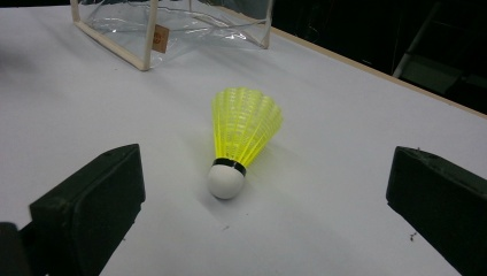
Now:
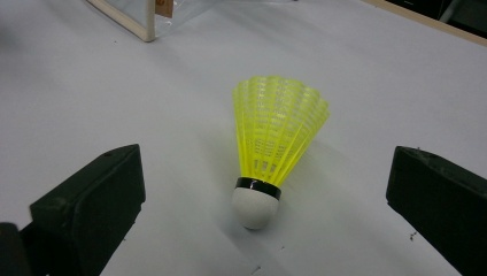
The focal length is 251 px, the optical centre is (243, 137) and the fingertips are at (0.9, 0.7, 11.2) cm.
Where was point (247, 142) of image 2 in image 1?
[221, 133]
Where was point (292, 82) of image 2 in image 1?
[254, 91]
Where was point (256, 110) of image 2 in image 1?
[228, 111]
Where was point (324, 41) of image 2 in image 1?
[287, 78]
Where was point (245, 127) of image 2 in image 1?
[220, 123]
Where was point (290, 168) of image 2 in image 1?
[252, 154]
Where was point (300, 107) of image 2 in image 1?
[260, 109]
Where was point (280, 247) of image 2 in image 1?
[245, 214]
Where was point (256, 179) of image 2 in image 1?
[227, 159]
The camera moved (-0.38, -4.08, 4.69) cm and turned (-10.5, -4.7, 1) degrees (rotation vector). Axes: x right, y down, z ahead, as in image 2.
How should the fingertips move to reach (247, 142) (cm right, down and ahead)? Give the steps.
Same point in image 1: (221, 133)
Lens distortion: small
With the camera's turn undone = (221, 133) rotated by (10.5, 4.7, -1) degrees = (241, 87)
Disparity in y = 87 - 142 = -55 px
Pixels from centre = 87 - 137 = -50 px
Depth = (focal length · move down - pixels from centre · move ahead) / disparity = (251 · (-4.08) - (-50) · 4.69) / (-55) = (-1024.08 - (-234.5)) / (-55) = -789.58 / (-55) = 14.4 cm
Right of the camera = (x - centre x) · depth / focal length = (247 - 243) · 14.4 / 251 = 0.2 cm
Down from the camera = (y - centre y) · depth / focal length = (142 - 137) · 14.4 / 251 = 0.3 cm
From the fingertips = (right, down, depth) - fingertips = (0.2, 0.3, 14.4) - (0.9, 0.7, 11.2) = (-0.7, -0.4, 3.2) cm
Would the fingertips close on that exact spot? no
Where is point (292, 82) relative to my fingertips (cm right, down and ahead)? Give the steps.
Same point in image 1: (254, 91)
Lens distortion: small
With the camera's turn undone = (254, 91) rotated by (10.5, 4.7, -1) degrees = (275, 40)
Disparity in y = 40 - 82 = -42 px
Pixels from centre = 40 - 137 = -97 px
Depth = (focal length · move down - pixels from centre · move ahead) / disparity = (251 · (-4.08) - (-97) · 4.69) / (-42) = (-1024.08 - (-454.93)) / (-42) = -569.15 / (-42) = 13.6 cm
Right of the camera = (x - centre x) · depth / focal length = (292 - 243) · 13.6 / 251 = 2.7 cm
Down from the camera = (y - centre y) · depth / focal length = (82 - 137) · 13.6 / 251 = -3.0 cm
From the fingertips = (right, down, depth) - fingertips = (2.7, -3.0, 13.6) - (0.9, 0.7, 11.2) = (1.8, -3.7, 2.4) cm
Would the fingertips close on that exact spot? no
